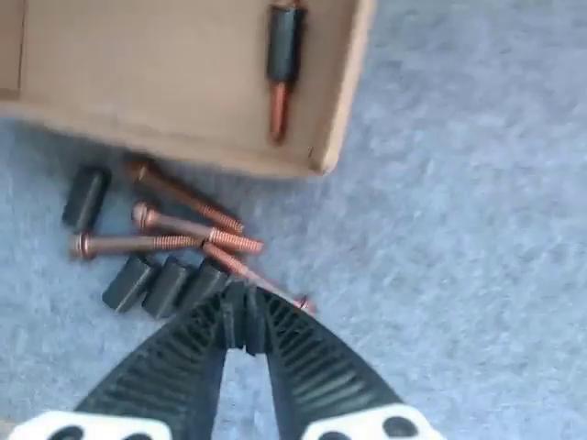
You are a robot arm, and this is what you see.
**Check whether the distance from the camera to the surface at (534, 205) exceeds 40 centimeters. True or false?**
False.

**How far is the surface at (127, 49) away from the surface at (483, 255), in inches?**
9.0 inches.

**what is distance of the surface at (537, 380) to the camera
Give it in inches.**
9.8 inches.

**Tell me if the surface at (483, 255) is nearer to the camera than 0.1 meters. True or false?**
False.

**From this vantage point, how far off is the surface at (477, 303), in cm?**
24.4 centimeters.

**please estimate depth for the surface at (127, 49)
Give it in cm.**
23.0 centimeters.

